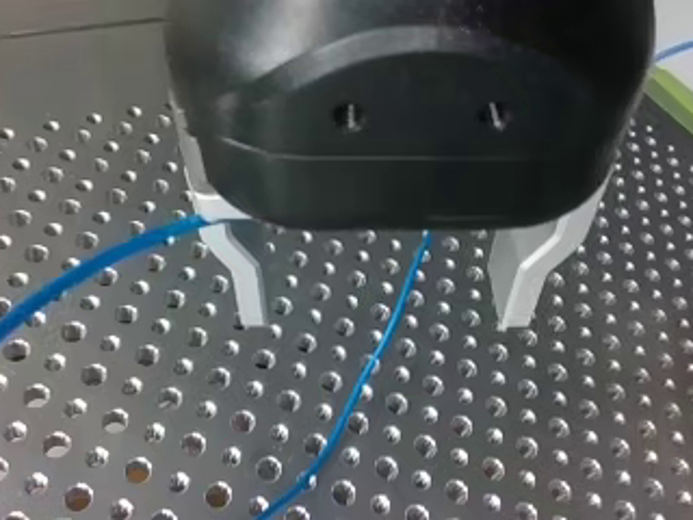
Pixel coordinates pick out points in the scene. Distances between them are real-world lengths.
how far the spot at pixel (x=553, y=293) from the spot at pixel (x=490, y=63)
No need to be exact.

Approx. 27 cm.

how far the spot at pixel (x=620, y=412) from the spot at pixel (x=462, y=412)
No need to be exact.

Approx. 8 cm.

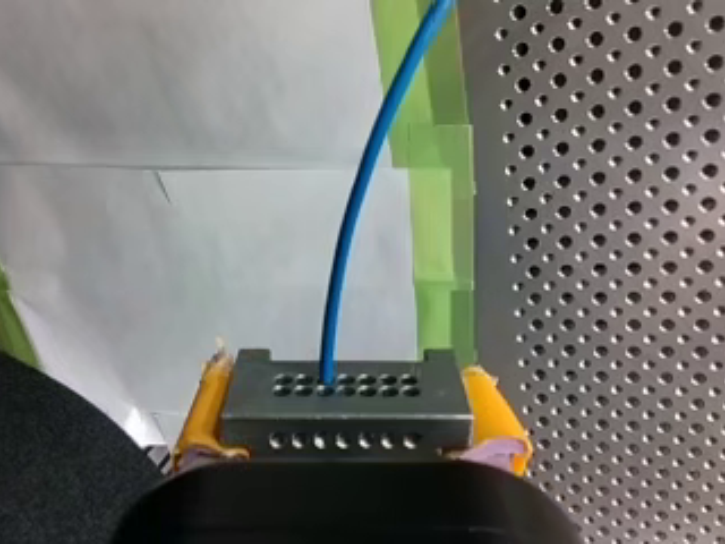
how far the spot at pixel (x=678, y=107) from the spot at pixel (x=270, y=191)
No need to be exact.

Approx. 26 cm.

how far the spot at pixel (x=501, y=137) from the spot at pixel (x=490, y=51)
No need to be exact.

Approx. 5 cm.

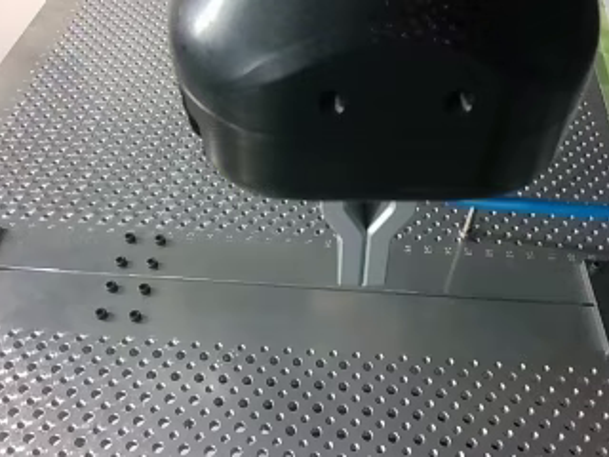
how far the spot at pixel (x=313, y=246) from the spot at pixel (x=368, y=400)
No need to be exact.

Approx. 17 cm.

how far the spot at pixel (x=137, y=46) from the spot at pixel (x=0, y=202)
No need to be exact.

Approx. 31 cm.

